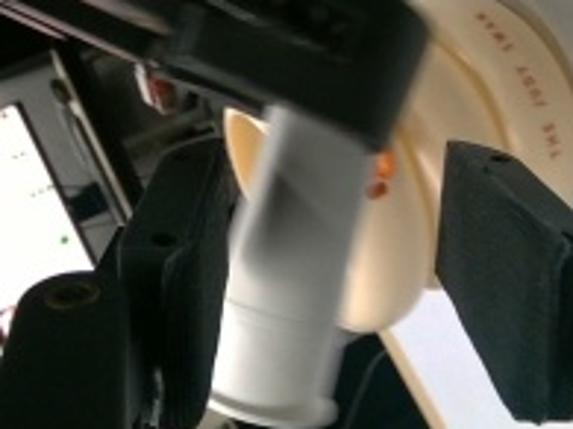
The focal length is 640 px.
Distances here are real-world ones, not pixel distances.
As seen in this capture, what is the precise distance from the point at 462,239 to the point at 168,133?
67.48 inches

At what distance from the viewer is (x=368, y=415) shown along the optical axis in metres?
1.59

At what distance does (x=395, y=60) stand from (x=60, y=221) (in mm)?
1523

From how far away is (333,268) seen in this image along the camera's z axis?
115 mm

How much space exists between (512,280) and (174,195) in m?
0.05

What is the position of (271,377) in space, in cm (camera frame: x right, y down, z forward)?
(-0.3, 3.0, 11.8)

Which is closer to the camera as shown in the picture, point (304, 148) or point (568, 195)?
point (304, 148)

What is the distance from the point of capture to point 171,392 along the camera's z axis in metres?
0.08

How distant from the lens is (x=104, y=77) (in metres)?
1.87

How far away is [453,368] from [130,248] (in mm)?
368

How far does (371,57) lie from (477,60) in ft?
0.36

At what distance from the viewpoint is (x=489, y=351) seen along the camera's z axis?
0.315 ft

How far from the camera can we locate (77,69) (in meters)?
1.28

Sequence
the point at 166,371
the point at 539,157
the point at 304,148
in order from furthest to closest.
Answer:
the point at 539,157 → the point at 304,148 → the point at 166,371

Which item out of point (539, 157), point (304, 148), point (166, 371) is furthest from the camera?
point (539, 157)

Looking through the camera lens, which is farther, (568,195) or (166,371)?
(568,195)

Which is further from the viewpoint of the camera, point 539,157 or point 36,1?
point 539,157

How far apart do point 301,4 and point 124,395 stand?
0.202 feet

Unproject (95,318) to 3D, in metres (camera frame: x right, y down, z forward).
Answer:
(-0.021, 0.011, 0.071)

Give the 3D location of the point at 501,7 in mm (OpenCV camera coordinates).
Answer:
(70, -68, 204)

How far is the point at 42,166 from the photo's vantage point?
1529mm

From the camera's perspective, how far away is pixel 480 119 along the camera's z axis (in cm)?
19.0

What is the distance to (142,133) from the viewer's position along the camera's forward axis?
1.75m
